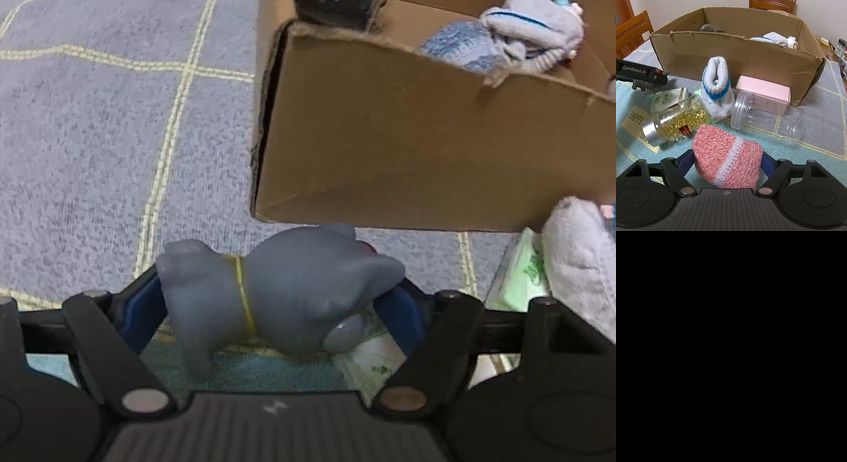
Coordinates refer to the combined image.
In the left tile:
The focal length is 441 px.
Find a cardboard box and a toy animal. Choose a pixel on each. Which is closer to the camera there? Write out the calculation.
Cardboard box: at (456, 148), depth ≈ 14.7 cm
Toy animal: at (280, 290), depth ≈ 12.4 cm
Depths: 12.4 < 14.7
Answer: toy animal
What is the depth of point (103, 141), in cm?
21.5
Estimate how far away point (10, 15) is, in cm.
26.9
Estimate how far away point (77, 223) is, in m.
0.185
